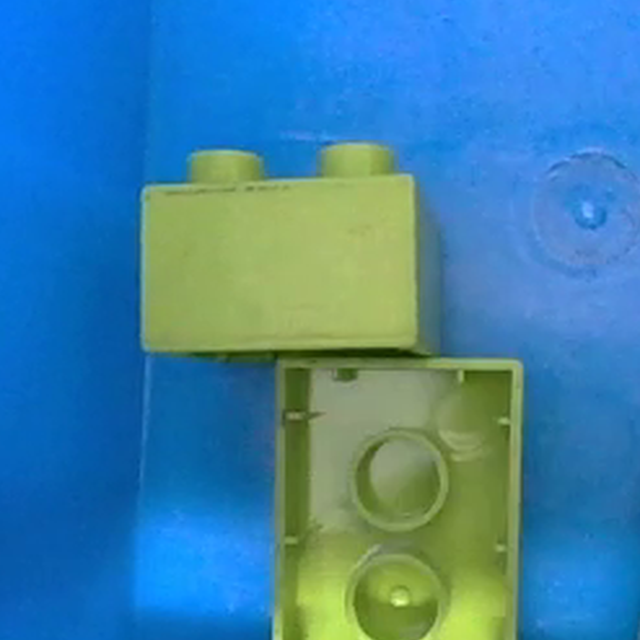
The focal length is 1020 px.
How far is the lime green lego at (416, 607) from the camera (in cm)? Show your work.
Physical size ≈ 3.1 cm
Opposite edges: (276, 605), (514, 610)
Size in pixels = √((514 - 276)² + (610 - 605)²) = 238 px
Depth = focal length · physical size / size in pixels = 1020 · 3.1 / 238 = 13.3 cm
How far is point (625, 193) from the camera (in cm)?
14.0
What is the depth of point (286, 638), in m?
0.132
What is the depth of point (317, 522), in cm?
13.6
